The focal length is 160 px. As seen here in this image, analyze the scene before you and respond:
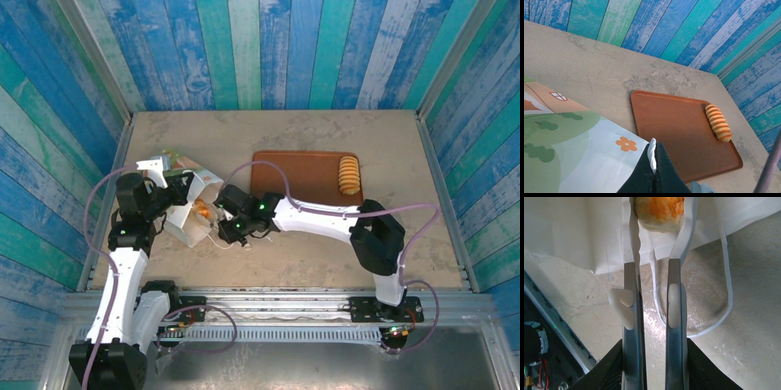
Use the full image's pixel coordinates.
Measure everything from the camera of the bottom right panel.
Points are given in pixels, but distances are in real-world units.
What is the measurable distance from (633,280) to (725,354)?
12.9 cm

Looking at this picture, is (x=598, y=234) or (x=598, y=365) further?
(x=598, y=234)

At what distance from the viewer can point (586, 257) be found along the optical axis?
0.22 meters

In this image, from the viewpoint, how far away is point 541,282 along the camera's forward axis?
26.2 centimetres

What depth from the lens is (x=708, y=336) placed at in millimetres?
163

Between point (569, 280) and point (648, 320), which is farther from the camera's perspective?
point (569, 280)

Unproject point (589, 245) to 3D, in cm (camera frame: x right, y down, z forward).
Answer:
(-8.9, -6.6, 21.9)

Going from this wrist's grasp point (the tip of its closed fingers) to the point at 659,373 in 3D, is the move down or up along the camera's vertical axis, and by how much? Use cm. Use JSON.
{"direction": "down", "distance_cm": 6.2}

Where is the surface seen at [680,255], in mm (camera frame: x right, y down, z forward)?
(16, -21, 88)

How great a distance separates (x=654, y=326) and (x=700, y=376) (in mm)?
129

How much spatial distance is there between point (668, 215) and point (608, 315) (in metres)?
0.15

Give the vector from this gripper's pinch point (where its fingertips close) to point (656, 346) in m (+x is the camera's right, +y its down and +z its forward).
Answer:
(0.003, 0.030, 0.090)

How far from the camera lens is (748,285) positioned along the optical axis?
148 mm

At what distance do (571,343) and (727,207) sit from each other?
273mm

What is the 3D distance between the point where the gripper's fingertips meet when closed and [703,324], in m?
0.09

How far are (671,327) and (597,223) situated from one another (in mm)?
195

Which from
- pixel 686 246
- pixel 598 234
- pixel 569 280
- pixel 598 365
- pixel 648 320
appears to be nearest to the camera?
pixel 598 365

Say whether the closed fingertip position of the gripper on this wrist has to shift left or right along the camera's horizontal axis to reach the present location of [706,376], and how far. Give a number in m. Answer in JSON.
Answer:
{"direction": "right", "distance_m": 0.018}

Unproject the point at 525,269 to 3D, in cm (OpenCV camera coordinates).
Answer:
(-22.8, -4.1, 27.9)

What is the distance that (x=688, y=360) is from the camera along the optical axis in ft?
0.24

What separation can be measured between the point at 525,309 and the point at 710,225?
314mm

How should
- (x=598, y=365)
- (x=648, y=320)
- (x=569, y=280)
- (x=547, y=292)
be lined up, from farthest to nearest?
(x=547, y=292), (x=569, y=280), (x=648, y=320), (x=598, y=365)

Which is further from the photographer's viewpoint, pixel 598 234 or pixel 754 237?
pixel 598 234

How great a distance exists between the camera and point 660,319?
0.18m

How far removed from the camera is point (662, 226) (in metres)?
0.12

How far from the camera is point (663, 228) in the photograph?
0.12 m

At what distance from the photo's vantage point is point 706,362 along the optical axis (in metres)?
0.06
